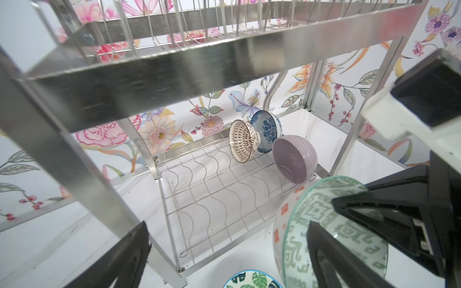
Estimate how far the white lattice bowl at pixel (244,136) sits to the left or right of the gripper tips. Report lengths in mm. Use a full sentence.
Measured sideways from the fingers, the position of the white lattice bowl at pixel (244,136) is 54 millimetres right.
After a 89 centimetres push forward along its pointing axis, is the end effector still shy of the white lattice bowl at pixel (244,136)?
no
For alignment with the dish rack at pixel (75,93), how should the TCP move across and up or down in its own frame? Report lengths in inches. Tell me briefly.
You'd move 3.1 inches left and 2.8 inches up.
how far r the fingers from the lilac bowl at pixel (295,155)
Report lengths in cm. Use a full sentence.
The separation between the fingertips and the lilac bowl at pixel (295,155) measures 31.2 centimetres.
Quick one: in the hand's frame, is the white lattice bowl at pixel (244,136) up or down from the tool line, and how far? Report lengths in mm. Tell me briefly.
Shift 127 millimetres down.
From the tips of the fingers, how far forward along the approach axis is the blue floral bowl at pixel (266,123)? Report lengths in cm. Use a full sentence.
Measured along the approach axis, the fingertips are short of the blue floral bowl at pixel (266,123) by 41.9 centimetres.
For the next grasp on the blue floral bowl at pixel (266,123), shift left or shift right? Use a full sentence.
With the gripper as reference, the blue floral bowl at pixel (266,123) sits to the right.
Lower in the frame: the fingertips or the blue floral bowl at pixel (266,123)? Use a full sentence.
In the frame, the fingertips appear lower than the blue floral bowl at pixel (266,123).
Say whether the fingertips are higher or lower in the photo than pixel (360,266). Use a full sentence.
In the photo, the fingertips appear higher than pixel (360,266).
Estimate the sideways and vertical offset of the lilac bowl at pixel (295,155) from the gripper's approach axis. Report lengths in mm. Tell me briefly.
Move the gripper 156 millimetres right and 105 millimetres down.
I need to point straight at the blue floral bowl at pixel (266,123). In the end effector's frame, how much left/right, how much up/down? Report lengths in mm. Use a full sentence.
It's 128 millimetres right and 98 millimetres down in the gripper's frame.
